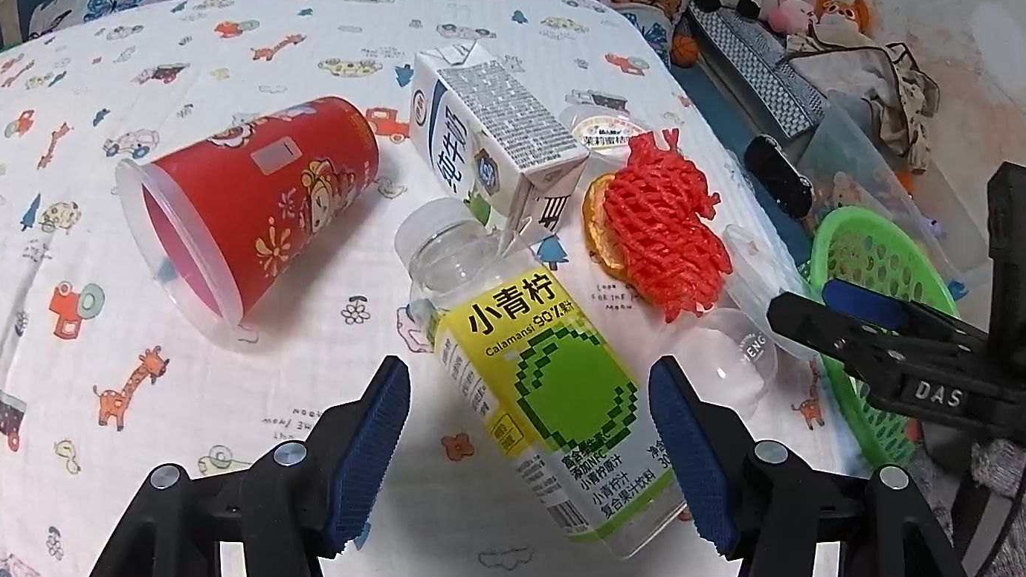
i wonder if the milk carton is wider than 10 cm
No.

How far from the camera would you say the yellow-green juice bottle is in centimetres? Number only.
15.3

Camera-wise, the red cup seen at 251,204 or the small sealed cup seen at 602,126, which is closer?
red cup

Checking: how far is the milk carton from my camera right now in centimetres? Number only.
19.9

